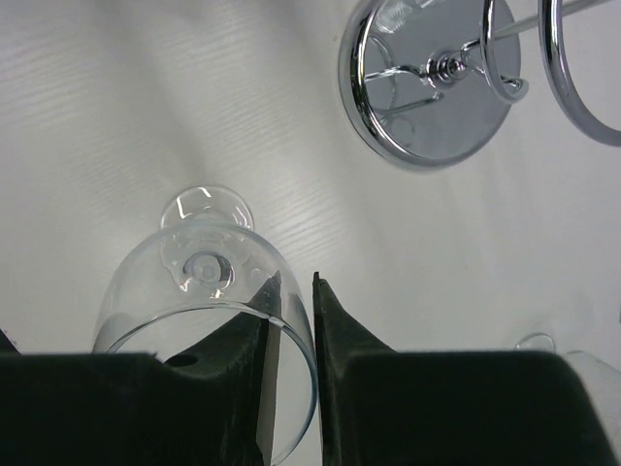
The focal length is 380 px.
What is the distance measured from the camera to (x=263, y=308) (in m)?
0.109

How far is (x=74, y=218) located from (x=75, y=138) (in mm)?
54

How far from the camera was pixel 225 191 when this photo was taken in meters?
0.281

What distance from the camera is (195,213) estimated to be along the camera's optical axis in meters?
0.277

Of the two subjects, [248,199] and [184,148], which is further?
[248,199]

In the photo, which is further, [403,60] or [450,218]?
[450,218]

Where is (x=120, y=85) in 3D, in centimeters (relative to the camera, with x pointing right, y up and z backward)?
(-12.6, 9.7, -24.6)

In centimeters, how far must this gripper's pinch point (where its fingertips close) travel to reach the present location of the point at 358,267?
18.2

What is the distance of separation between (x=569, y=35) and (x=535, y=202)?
0.469 feet

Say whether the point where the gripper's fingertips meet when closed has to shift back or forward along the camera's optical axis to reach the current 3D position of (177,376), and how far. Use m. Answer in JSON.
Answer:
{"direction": "back", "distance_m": 0.107}

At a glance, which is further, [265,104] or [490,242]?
[490,242]

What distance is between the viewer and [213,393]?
48mm

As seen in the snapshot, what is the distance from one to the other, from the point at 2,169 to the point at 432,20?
1.000 feet

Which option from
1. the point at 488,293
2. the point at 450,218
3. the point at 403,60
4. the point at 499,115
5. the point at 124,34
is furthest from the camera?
the point at 488,293

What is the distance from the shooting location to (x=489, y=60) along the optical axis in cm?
17.1

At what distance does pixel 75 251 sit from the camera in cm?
26.5

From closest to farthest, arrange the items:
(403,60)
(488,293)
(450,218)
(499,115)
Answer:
(403,60)
(499,115)
(450,218)
(488,293)

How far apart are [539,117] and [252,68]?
0.251 m

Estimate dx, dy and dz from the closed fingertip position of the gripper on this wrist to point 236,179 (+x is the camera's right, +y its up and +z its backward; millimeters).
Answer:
(-51, 61, -131)

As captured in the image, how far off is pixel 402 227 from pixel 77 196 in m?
0.247

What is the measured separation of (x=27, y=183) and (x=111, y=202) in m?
0.051

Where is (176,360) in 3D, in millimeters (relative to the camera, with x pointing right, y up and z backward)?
(-26, -24, -73)

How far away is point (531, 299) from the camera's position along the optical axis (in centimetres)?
38.6

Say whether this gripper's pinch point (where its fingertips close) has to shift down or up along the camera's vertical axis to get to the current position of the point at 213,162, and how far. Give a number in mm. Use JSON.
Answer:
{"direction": "up", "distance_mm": 72}

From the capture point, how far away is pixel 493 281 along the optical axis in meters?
0.367

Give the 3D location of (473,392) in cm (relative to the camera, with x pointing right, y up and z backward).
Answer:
(1.3, -1.3, -3.2)

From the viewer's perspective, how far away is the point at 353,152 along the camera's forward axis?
29.8 centimetres
